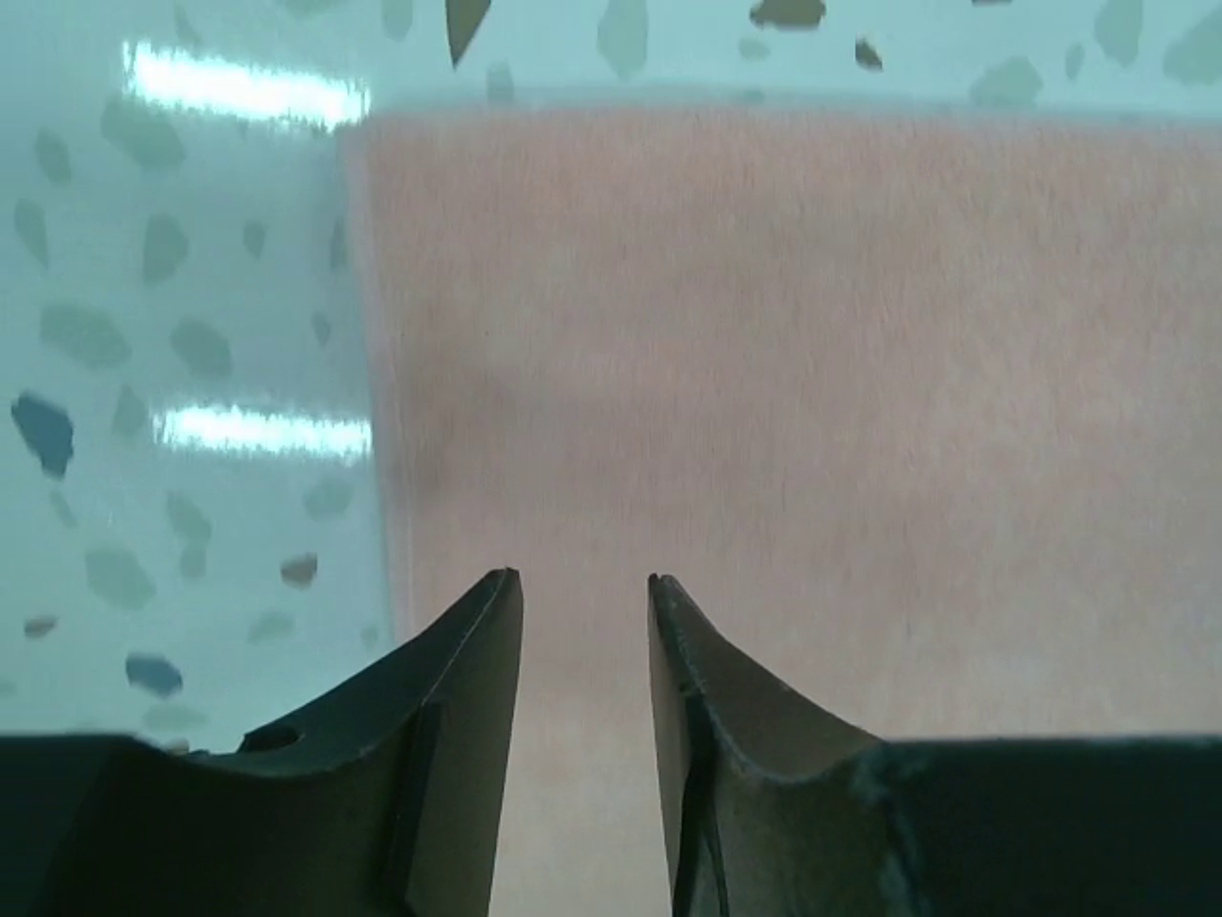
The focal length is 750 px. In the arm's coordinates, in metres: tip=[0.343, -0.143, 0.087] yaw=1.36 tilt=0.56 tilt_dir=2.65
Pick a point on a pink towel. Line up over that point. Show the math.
Pink towel: at (875, 381)
Going straight down, the gripper lands at: (551, 478)
Error right in the image ~ 0.097 m
Error up in the image ~ 0.026 m
Image right, in the arm's axes = (cos(yaw), sin(yaw)) = (cos(1.36), sin(1.36)) = (0.209, 0.978)
Image up, in the arm's axes = (-sin(yaw), cos(yaw)) = (-0.978, 0.209)
Move = error right * image right + error up * image up = 0.097 * (0.209, 0.978) + 0.026 * (-0.978, 0.209) = (-0.005, 0.100) m
Target = tip + move = (0.343, -0.143) + (-0.005, 0.100) = (0.338, -0.043) m
Length of the move = sqrt((-0.005)**2 + 0.100**2) = 0.100 m
Lined up already (within 0.02 m)? 0.100 >= 0.02, so no
